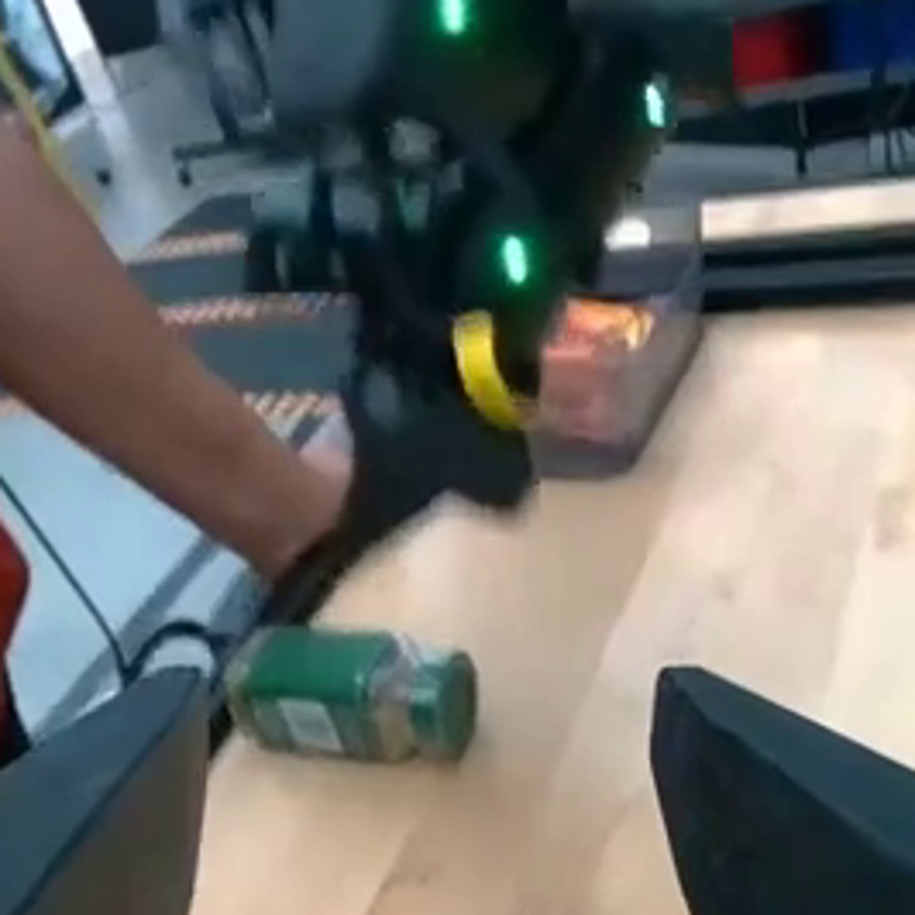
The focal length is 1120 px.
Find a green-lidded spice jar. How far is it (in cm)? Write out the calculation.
Location: (362, 696)
Edges: (345, 758), (356, 631)
Size in pixels = √((356 - 345)² + (758 - 631)²) = 127 px
Actual size ≈ 5.6 cm
Depth = focal length · actual size / size in pixels = 1120 · 5.6 / 127 = 49.4 cm
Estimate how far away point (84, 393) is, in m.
0.535
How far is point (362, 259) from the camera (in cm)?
35.7
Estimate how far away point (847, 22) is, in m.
2.090
